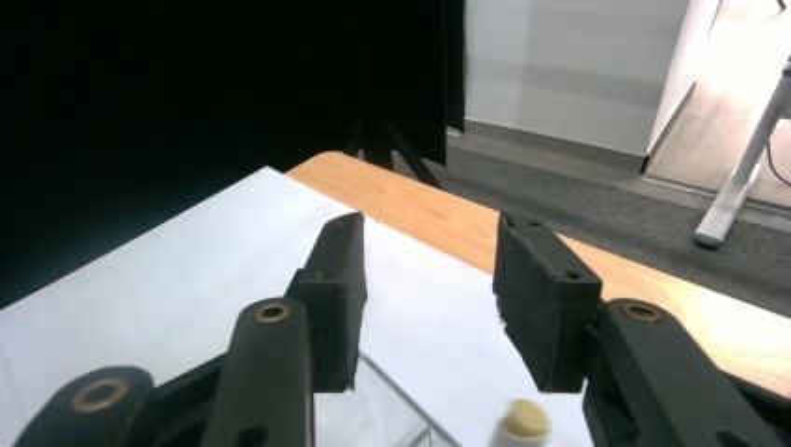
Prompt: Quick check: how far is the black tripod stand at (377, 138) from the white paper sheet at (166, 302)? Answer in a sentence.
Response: The distance of the black tripod stand at (377, 138) from the white paper sheet at (166, 302) is about 1.147 meters.

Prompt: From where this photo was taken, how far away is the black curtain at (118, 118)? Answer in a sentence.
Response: The image puts the black curtain at (118, 118) at a depth of 0.730 meters.

